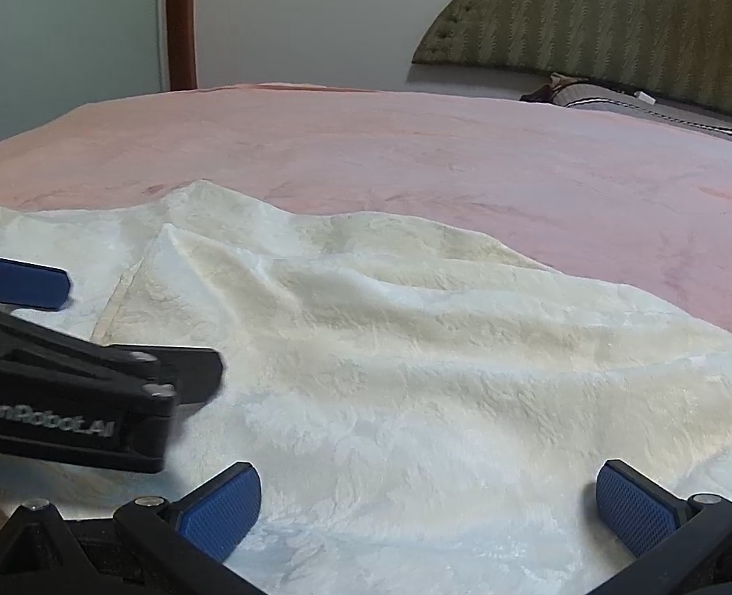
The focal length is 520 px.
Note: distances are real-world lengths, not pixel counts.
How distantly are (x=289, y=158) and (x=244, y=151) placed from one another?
0.057 metres

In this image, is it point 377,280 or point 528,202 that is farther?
point 528,202

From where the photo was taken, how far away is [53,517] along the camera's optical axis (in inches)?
2.95

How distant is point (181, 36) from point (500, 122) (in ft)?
4.285

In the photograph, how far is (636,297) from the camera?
188 mm

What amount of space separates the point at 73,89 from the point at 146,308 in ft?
4.135

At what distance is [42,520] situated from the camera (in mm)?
74

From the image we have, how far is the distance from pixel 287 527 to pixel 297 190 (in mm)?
287

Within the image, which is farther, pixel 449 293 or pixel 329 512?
pixel 449 293

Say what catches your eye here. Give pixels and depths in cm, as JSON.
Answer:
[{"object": "pants", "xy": [436, 383], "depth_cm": 17.1}]

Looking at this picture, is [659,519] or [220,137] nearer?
[659,519]

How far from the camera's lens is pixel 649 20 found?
1.059 m

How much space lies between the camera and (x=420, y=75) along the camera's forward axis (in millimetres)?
1355

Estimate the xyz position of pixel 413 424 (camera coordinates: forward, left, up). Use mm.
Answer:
(160, -15, -40)

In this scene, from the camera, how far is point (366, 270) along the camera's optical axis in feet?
0.699

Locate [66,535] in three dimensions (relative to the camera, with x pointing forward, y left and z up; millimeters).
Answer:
(71, 52, -38)

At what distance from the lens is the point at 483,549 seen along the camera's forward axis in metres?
0.122

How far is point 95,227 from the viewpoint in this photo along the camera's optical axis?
0.973 ft
